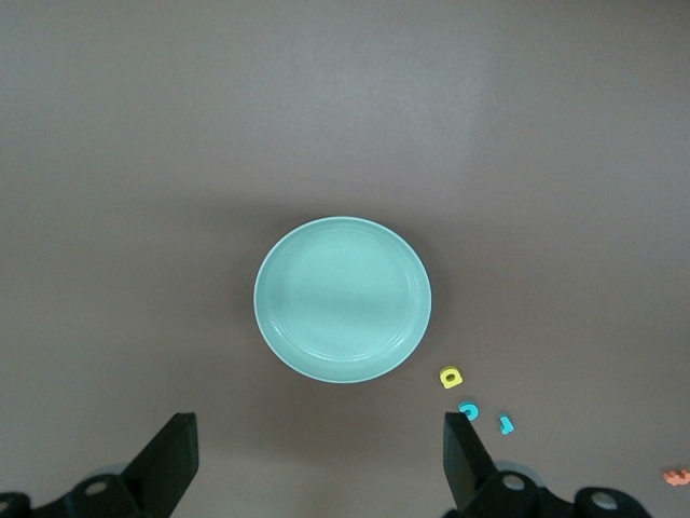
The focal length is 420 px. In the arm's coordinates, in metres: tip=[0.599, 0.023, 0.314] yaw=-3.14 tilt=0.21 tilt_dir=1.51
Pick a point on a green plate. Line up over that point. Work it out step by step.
Green plate: pixel (341, 301)
Going straight down, the gripper lands at: (342, 236)
Offset right in the picture ≈ -0.002 m
Offset up in the picture ≈ -0.077 m
Picture right, in the arm's axes = (cos(yaw), sin(yaw)) = (cos(-3.14), sin(-3.14)) = (-1.000, -0.002)
Picture up, in the arm's axes = (-sin(yaw), cos(yaw)) = (0.002, -1.000)
Move = offset right * picture right + offset up * picture up = -0.002 * (-1.000, -0.002) + (-0.077) * (0.002, -1.000) = (0.002, 0.077) m
Target = tip + move = (0.599, 0.023) + (0.002, 0.077) = (0.601, 0.100) m
Length of the move = sqrt(0.002^2 + 0.077^2) = 0.077 m
Lined up before the move (within 0.02 m)? 0.077 >= 0.02, so no
